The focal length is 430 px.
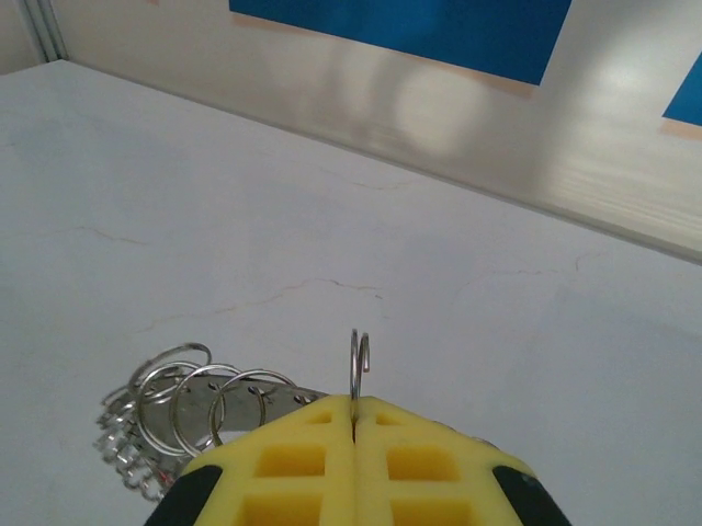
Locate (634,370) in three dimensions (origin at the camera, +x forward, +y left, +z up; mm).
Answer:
(354, -237, -90)

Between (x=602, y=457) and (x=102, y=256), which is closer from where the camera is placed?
(x=602, y=457)

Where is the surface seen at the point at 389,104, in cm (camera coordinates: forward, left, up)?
(55.6, -5.3, 20.5)

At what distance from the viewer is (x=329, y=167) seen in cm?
54.7

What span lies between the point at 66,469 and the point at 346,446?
275 millimetres

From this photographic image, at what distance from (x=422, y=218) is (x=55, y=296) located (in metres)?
0.36

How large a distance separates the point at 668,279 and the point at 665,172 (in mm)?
117

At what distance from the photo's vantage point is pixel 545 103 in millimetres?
475

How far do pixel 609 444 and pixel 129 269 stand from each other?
0.41 metres

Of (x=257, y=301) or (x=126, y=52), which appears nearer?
(x=257, y=301)

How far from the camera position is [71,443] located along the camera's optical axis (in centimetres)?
27.2

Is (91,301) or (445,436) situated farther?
(91,301)

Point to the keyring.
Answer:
[359, 363]

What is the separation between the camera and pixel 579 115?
466mm

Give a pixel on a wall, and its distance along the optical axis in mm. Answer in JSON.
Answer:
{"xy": [614, 164], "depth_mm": 480}

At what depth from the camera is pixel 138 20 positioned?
0.66 meters

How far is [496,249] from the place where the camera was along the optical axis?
45.4cm

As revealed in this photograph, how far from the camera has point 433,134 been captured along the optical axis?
55.3 centimetres

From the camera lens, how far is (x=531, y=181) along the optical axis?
1.744 feet
